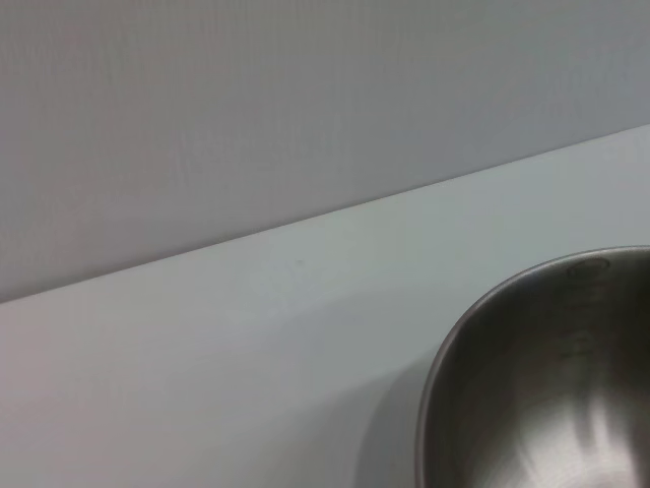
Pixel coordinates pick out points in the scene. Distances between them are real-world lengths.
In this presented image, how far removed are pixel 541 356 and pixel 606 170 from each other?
0.233 m

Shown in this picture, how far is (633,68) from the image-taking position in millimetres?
459

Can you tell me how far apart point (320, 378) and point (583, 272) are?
0.477 ft

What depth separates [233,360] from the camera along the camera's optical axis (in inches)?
13.87

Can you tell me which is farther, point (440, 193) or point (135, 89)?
point (440, 193)

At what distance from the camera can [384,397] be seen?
32.9cm

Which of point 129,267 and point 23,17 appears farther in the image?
point 129,267

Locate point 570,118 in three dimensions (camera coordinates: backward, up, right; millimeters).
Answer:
(-471, 97, 190)

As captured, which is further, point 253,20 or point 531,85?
point 531,85

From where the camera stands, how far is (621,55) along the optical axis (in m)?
0.447

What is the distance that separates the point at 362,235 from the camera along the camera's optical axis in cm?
42.5

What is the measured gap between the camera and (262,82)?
355 mm

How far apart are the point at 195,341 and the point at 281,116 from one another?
0.472ft

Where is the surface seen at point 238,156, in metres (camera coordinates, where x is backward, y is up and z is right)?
(-0.383, 0.056, -0.050)

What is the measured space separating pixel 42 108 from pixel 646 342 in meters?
0.318

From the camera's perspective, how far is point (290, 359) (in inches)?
13.81

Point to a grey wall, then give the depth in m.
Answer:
(306, 103), 0.375 m

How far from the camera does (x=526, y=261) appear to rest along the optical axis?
0.396 metres
